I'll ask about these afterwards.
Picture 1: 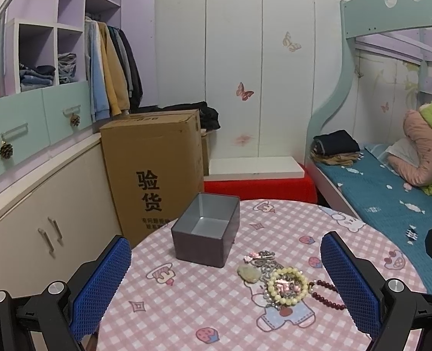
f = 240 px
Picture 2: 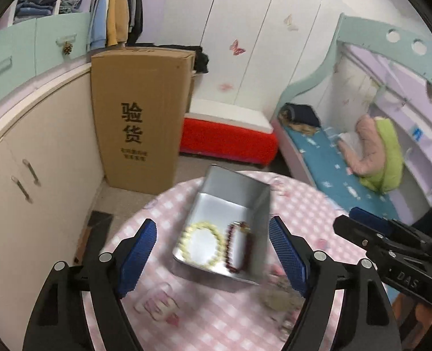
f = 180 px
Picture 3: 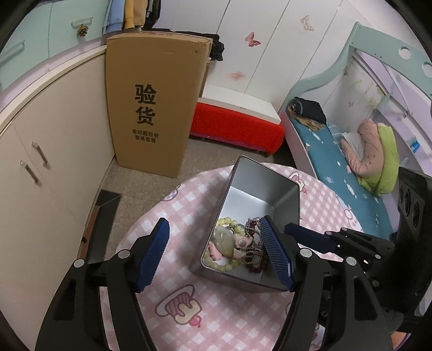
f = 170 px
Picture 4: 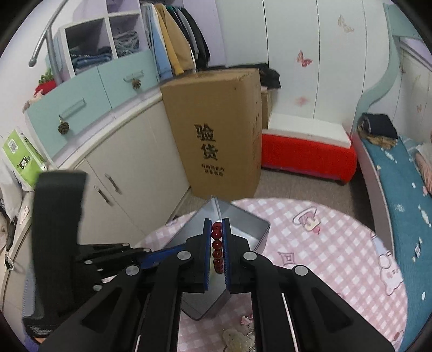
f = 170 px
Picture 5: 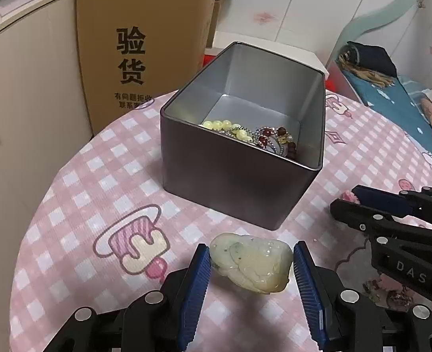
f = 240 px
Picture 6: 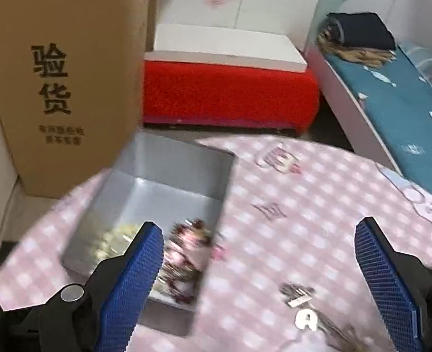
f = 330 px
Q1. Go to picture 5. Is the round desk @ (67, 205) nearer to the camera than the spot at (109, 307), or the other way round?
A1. The spot at (109, 307)

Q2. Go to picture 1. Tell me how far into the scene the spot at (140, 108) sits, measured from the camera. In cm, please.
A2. About 154.5 cm

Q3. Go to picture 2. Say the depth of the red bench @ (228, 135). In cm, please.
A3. About 124.2 cm

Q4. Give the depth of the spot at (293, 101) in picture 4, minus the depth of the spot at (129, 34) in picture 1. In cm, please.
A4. -20.4 cm

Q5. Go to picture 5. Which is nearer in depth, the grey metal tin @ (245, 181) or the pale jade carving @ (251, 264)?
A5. The pale jade carving

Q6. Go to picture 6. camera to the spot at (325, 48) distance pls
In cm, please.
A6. About 133.8 cm

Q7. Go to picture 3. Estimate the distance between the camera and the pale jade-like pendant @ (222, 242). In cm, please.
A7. About 19.4 cm

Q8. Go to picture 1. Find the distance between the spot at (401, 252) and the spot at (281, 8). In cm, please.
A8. About 166.9 cm

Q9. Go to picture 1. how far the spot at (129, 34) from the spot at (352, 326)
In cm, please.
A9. About 180.2 cm

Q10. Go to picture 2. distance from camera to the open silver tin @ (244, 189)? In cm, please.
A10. About 26.4 cm

